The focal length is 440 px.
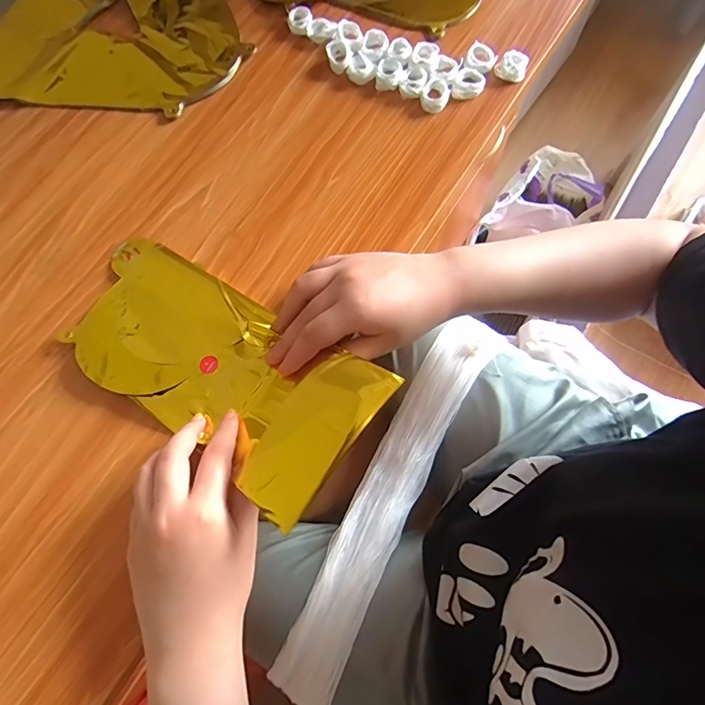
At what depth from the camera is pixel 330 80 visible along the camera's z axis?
44.3 centimetres

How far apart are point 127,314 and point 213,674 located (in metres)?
0.272

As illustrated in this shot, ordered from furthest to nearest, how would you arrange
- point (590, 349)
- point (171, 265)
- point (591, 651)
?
point (590, 349), point (171, 265), point (591, 651)

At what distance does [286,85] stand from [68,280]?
28.3 cm

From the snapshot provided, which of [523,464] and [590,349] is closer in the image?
[523,464]

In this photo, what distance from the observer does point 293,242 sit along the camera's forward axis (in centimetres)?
39.1

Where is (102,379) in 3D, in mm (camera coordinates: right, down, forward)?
(-199, 22, 349)

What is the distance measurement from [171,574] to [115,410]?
0.145 metres

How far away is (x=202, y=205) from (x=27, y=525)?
11.65 inches

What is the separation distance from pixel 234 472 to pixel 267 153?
299 millimetres

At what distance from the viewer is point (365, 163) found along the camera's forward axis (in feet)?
1.353

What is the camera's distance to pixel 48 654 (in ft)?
0.966

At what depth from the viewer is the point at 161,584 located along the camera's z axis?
0.893 ft

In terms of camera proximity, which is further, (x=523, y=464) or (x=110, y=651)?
(x=523, y=464)

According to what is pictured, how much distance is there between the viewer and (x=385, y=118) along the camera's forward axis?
42.6cm

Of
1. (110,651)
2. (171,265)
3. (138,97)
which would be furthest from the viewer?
(138,97)

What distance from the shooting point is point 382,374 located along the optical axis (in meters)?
0.297

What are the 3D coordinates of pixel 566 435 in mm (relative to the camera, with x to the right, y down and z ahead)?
(243, 94, 498)

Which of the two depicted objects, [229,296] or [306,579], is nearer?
[229,296]

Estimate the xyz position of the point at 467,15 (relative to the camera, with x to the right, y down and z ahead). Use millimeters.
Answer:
(122, -358, 465)

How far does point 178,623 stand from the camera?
0.268 metres

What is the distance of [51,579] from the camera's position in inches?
12.23

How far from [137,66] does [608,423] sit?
642 millimetres
